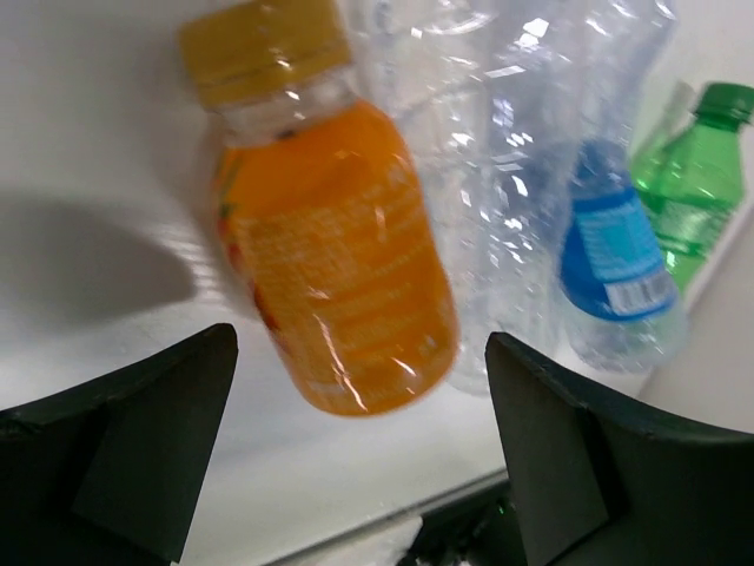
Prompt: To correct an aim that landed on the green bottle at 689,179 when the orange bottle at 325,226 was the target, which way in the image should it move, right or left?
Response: Left.

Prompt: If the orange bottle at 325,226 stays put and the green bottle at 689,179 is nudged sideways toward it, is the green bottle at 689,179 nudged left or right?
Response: Left.

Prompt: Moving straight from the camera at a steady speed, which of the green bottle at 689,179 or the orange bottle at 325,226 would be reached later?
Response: The green bottle.

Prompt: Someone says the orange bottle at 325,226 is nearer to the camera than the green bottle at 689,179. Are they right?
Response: Yes.

